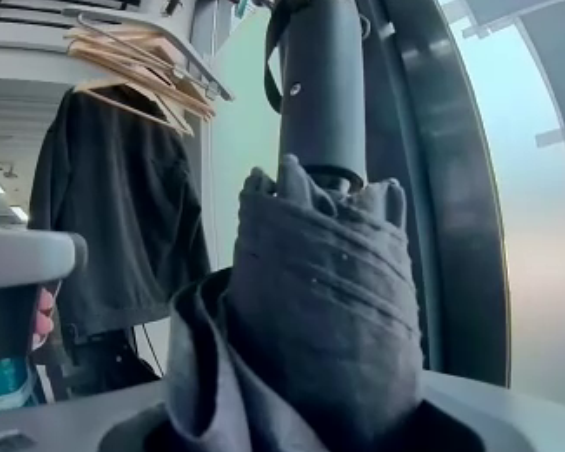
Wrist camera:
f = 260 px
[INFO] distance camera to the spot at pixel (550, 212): 0.243 m.
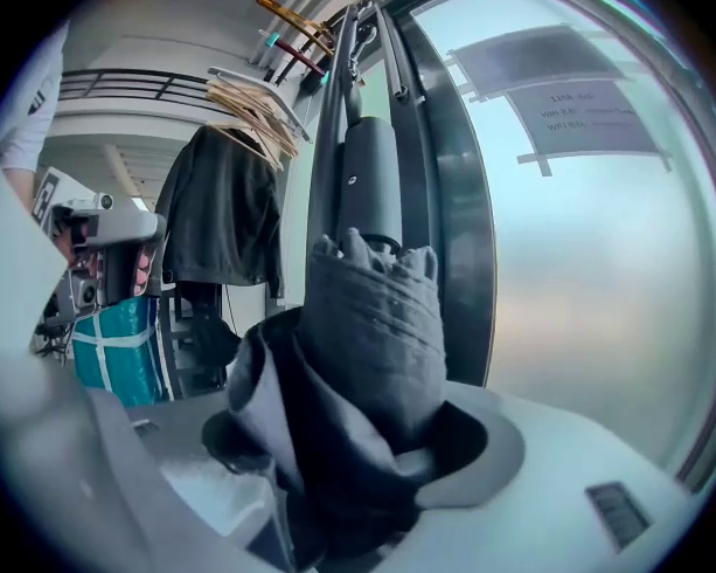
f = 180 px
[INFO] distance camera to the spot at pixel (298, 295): 0.838 m.
